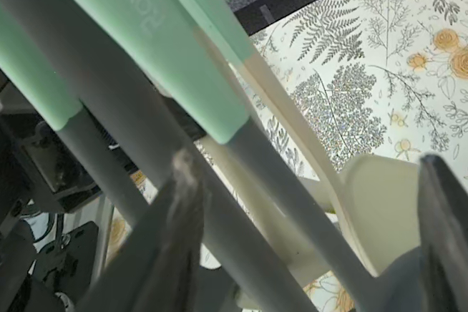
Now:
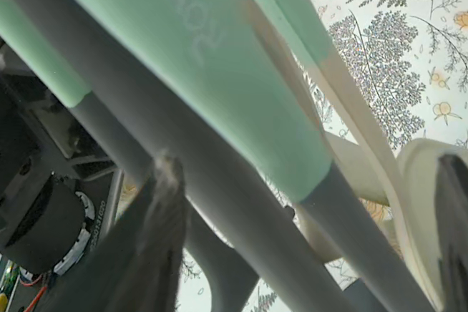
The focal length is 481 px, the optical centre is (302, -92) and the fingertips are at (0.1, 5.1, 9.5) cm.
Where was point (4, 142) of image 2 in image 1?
[0, 180]
